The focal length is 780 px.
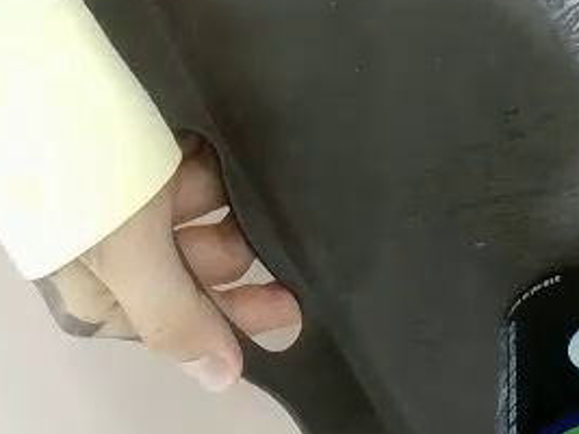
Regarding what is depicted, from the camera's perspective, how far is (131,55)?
9.91 inches

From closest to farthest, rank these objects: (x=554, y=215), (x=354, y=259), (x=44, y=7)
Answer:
(x=44, y=7) → (x=554, y=215) → (x=354, y=259)

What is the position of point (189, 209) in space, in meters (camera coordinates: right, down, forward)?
(-0.032, -0.003, 0.254)

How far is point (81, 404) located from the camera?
0.55 meters

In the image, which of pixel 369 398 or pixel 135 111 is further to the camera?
pixel 369 398

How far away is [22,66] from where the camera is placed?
20.2 cm

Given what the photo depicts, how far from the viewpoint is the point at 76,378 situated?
54.2 cm

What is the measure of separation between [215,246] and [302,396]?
57mm

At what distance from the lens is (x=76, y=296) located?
224 millimetres

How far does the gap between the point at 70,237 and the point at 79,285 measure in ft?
0.06

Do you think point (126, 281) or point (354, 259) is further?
point (354, 259)

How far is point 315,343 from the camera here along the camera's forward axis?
26.7 centimetres

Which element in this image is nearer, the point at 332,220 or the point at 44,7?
the point at 44,7

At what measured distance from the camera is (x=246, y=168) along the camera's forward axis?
0.27m

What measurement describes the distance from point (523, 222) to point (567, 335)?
0.05m

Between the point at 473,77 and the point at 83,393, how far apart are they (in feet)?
1.33

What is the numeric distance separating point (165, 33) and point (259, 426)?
327mm

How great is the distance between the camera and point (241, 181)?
0.27 metres

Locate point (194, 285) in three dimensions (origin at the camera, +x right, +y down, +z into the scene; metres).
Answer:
(-0.028, 0.019, 0.228)

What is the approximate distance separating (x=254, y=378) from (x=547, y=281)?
0.328ft

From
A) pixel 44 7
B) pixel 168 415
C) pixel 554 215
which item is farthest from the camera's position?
pixel 168 415

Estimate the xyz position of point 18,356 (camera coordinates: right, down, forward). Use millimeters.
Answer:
(-202, 95, 552)

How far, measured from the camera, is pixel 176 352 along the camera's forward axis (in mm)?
226
